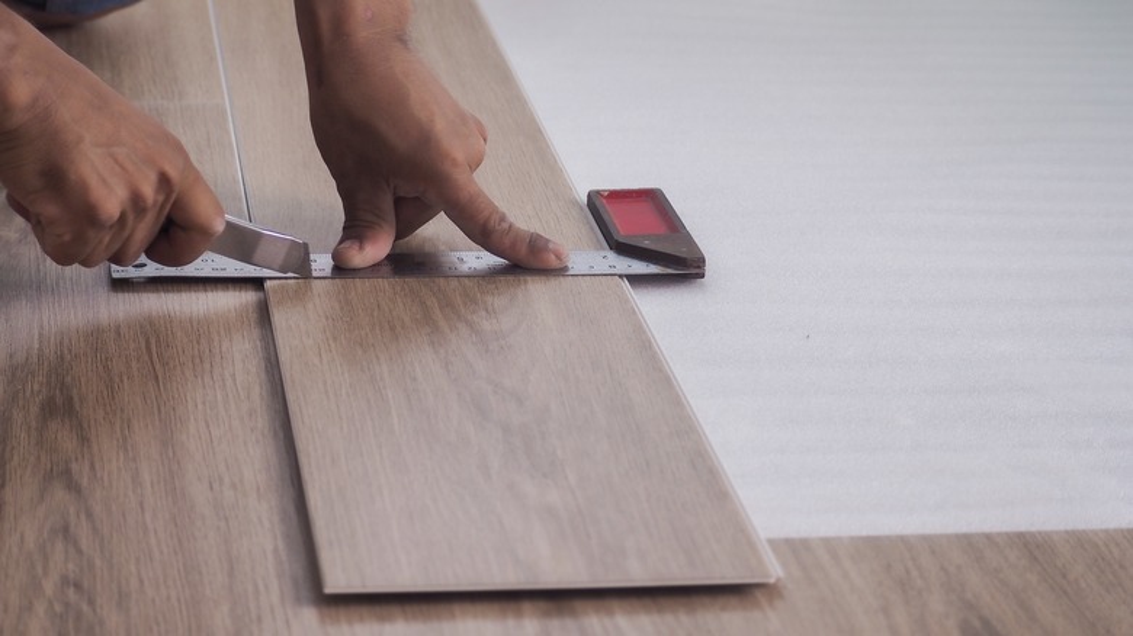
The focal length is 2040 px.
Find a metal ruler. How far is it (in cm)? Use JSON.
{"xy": [612, 211], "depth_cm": 110.5}
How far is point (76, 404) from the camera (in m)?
0.912
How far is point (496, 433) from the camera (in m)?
0.903
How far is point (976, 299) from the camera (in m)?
1.076
